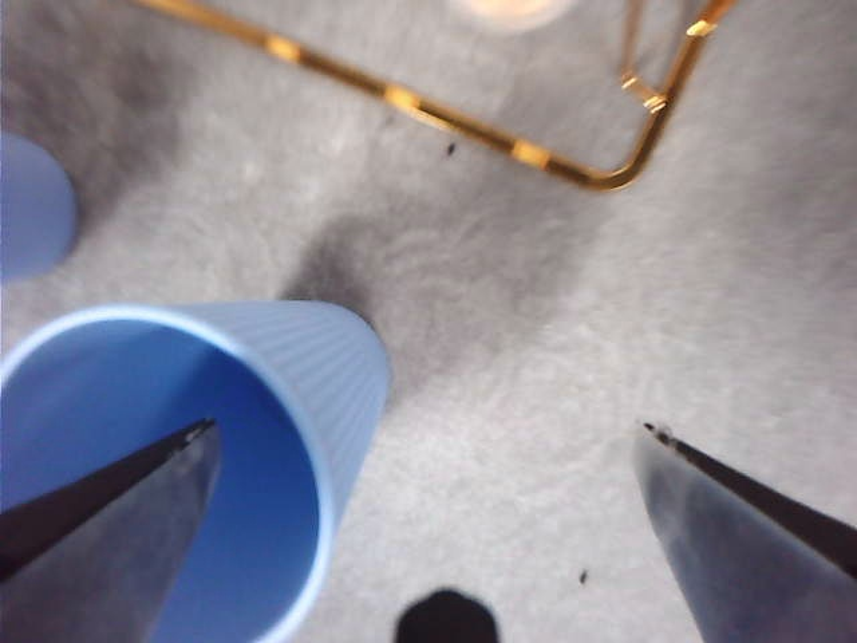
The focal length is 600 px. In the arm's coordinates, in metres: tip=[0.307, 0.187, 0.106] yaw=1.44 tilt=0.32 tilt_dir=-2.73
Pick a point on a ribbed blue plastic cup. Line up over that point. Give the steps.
Ribbed blue plastic cup: pixel (36, 194)
Spot straight below the gripper: (478, 365)
Offset right in the image ≈ -0.153 m
Offset up in the image ≈ 0.059 m
Image right, in the arm's axes = (cos(yaw), sin(yaw)) = (cos(1.44), sin(1.44)) = (0.130, 0.991)
Image up, in the arm's axes = (-sin(yaw), cos(yaw)) = (-0.991, 0.130)
Move = offset right × image right + offset up × image up = -0.153 × (0.130, 0.991) + 0.059 × (-0.991, 0.130) = (-0.078, -0.144) m
New position = tip + move = (0.307, 0.187) + (-0.078, -0.144) = (0.229, 0.043) m
Length of the move = √((-0.078)² + (-0.144)²) = 0.164 m
Lined up before moving (within 0.02 m)? 0.164 ≥ 0.02, so no
